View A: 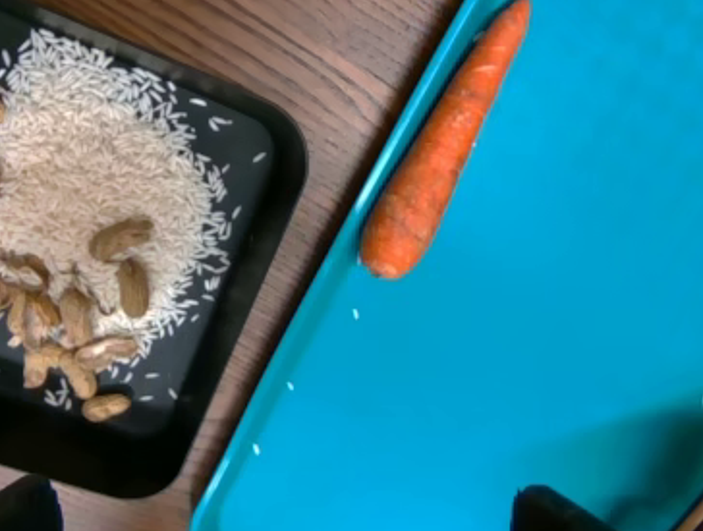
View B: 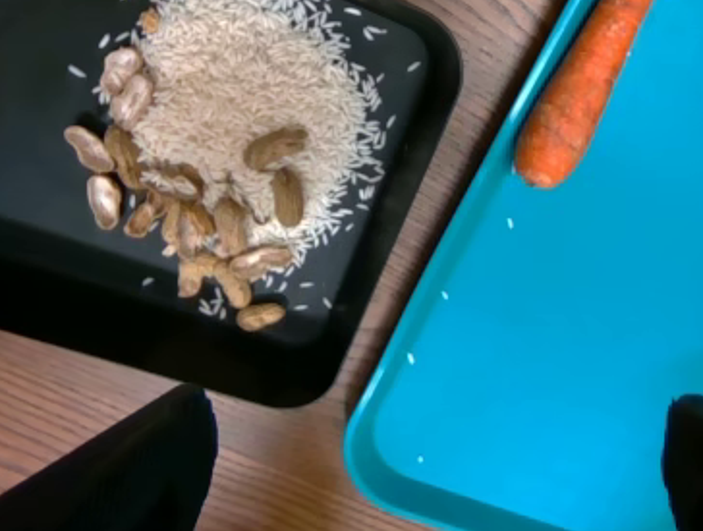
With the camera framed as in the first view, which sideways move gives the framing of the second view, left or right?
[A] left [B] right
[A] left
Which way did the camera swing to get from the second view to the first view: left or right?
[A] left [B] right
[B] right
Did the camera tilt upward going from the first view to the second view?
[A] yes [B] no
[B] no
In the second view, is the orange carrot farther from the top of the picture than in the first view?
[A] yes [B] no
[B] no
